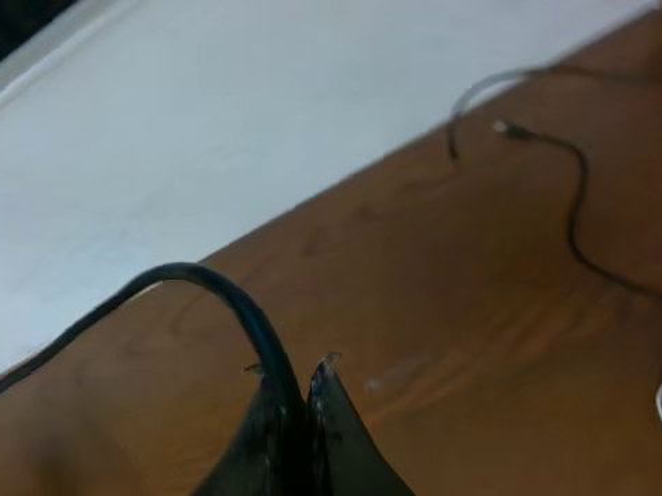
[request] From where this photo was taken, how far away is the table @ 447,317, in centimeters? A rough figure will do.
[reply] Close to 51 cm.
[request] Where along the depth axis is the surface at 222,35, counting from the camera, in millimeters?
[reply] 490 mm.
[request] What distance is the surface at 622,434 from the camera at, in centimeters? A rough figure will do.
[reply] It's roughly 40 cm from the lens.
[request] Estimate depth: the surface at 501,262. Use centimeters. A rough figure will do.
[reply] I'd say 52 cm.
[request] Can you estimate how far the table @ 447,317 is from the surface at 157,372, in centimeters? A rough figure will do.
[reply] They're about 42 cm apart.
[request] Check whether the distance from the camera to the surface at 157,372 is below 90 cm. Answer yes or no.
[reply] Yes.
